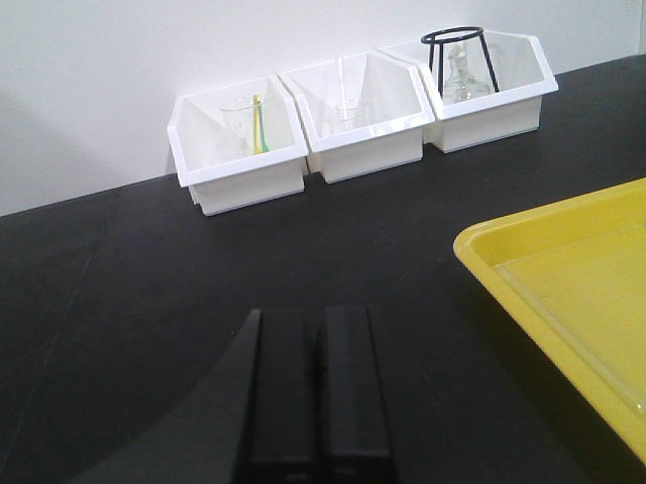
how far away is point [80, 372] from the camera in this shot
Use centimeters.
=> 40.8
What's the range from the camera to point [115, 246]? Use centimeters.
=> 61.0
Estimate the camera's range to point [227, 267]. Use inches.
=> 20.1
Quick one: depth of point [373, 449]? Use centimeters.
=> 7.2
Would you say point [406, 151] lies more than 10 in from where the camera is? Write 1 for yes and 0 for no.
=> 1
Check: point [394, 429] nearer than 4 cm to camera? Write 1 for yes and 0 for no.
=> 0
